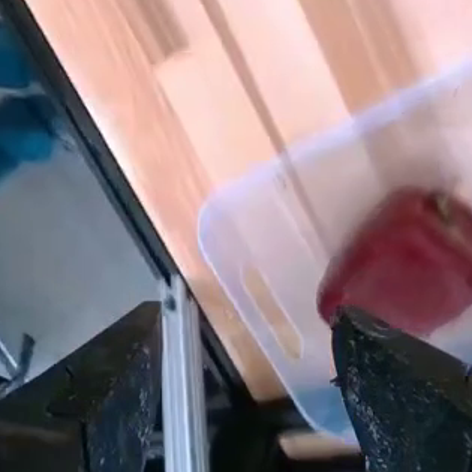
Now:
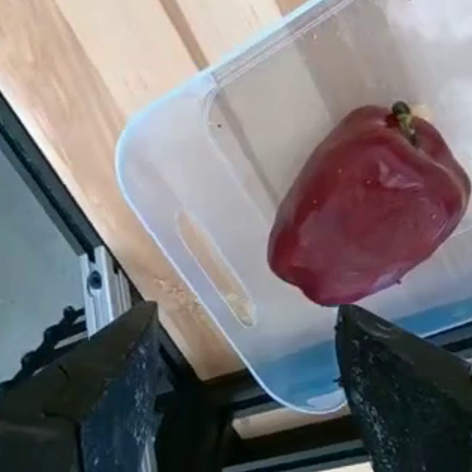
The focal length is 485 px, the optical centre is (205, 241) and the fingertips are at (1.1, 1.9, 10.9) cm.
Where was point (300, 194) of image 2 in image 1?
[348, 255]
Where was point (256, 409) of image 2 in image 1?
[299, 431]
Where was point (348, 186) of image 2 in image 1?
[386, 255]
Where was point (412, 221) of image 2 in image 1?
[440, 288]
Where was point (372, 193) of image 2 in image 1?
[406, 263]
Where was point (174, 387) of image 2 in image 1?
[231, 404]
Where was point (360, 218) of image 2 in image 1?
[395, 282]
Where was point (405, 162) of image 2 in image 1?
[435, 241]
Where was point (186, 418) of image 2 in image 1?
[238, 433]
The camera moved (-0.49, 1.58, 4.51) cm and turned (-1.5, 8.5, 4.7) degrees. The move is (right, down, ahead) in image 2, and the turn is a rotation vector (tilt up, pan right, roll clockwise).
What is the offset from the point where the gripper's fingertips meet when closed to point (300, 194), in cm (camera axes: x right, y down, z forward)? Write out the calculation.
Match in image 1: (348, 255)
Lens distortion: small
Corrected for the turn = (348, 255) rotated by (1.5, -8.5, -4.7) degrees = (273, 234)
Disparity in y = 234 − 194 = 40 px
Pixels from centre = 234 − 241 = -7 px
Depth = (focal length × move down − pixels from centre × move ahead) / disparity = (485 × 1.58 − (-7) × 4.51) / 40 = (766.3 − (-31.57)) / 40 = 797.87 / 40 = 19.9 cm
Right of the camera = (x − centre x) × depth / focal length = (300 − 205) × 19.9 / 485 = 3.9 cm
Down from the camera = (y − centre y) × depth / focal length = (194 − 241) × 19.9 / 485 = -1.9 cm
From the fingertips = (right, down, depth) − fingertips = (3.9, -1.9, 19.9) − (1.1, 1.9, 10.9) = (2.8, -3.8, 9.0) cm
Would the fingertips close on that exact spot? no
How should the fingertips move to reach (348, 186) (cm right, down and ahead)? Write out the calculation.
Match in image 1: (386, 255)
Lens distortion: small
Corrected for the turn = (386, 255) rotated by (1.5, -8.5, -4.7) degrees = (308, 231)
Disparity in y = 231 − 186 = 45 px
Pixels from centre = 231 − 241 = -10 px
Depth = (focal length × move down − pixels from centre × move ahead) / disparity = (485 × 1.58 − (-10) × 4.51) / 45 = (766.3 − (-45.1)) / 45 = 811.4 / 45 = 18.0 cm
Right of the camera = (x − centre x) × depth / focal length = (348 − 205) × 18.0 / 485 = 5.3 cm
Down from the camera = (y − centre y) × depth / focal length = (186 − 241) × 18.0 / 485 = -2.0 cm
From the fingertips = (right, down, depth) − fingertips = (5.3, -2.0, 18.0) − (1.1, 1.9, 10.9) = (4.2, -3.9, 7.1) cm
Would the fingertips close on that exact spot? no
